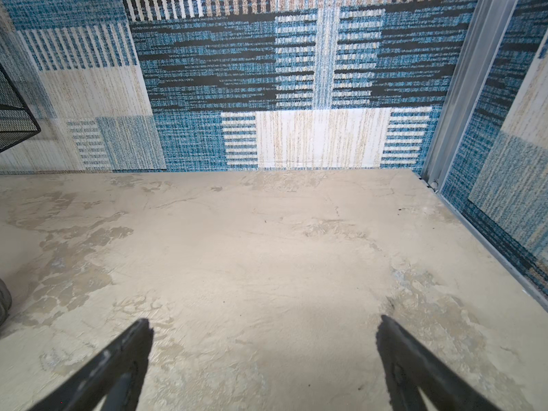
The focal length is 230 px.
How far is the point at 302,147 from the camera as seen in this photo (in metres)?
0.48

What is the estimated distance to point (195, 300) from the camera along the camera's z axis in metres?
0.24

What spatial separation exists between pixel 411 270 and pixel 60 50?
0.66 meters

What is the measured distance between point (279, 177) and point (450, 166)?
0.32 metres

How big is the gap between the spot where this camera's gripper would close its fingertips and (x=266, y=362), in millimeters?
123

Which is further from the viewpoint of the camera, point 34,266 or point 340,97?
point 340,97

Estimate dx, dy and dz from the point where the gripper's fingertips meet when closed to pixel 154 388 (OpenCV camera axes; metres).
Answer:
(-0.089, 0.086, 0.085)

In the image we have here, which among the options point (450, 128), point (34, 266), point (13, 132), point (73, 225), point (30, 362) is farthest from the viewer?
point (13, 132)

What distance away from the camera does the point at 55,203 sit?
396mm

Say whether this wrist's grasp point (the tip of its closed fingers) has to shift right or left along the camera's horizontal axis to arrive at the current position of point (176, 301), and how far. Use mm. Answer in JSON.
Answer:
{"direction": "left", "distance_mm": 97}

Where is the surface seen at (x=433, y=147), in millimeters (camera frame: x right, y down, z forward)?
(304, -104, 454)

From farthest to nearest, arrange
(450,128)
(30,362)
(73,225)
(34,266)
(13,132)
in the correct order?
(13,132) > (450,128) > (73,225) > (34,266) > (30,362)

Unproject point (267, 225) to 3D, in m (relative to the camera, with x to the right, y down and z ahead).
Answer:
(-0.010, 0.027, 0.334)

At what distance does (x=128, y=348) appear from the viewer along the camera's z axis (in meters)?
0.08

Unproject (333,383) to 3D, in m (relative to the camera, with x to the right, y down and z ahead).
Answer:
(0.045, 0.129, 0.182)

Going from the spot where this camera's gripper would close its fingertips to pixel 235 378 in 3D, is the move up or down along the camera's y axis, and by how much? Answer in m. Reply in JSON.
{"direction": "down", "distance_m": 0.080}

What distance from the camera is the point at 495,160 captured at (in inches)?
14.02

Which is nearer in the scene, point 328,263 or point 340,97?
point 328,263

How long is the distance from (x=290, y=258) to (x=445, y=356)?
0.521 ft

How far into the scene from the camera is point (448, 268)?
26.9cm

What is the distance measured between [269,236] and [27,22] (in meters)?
0.55

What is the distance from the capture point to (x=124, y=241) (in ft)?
1.03

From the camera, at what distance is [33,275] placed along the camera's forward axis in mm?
269

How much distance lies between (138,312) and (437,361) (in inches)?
9.91

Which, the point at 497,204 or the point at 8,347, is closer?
the point at 8,347

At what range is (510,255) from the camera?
1.101ft

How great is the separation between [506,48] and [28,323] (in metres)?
0.67
